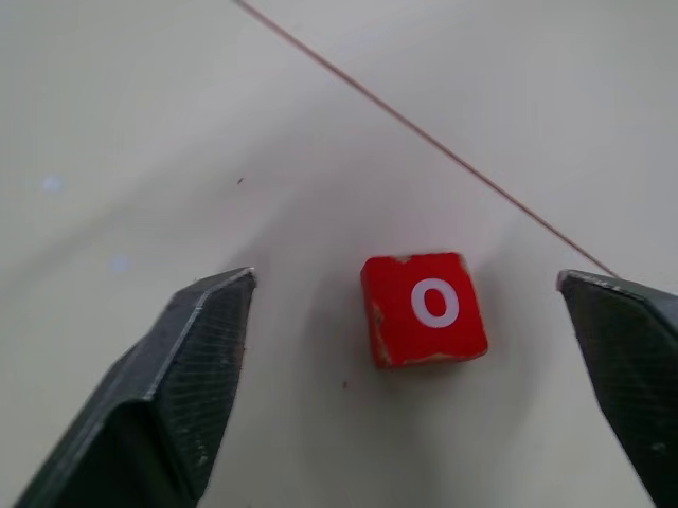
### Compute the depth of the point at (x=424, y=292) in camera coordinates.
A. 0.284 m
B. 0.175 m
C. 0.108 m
C

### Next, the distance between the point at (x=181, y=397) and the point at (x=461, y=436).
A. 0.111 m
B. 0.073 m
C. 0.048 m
B

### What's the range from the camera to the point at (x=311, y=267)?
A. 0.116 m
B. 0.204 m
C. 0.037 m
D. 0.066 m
A

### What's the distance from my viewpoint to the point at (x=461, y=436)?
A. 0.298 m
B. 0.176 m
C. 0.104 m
C

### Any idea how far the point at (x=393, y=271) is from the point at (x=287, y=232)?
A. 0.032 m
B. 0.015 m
A

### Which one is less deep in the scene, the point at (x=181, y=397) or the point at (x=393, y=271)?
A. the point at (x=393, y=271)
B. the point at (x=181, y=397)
B

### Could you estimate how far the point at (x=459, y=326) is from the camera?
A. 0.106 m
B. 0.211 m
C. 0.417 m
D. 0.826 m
A

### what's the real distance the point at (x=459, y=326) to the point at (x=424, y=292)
0.012 m

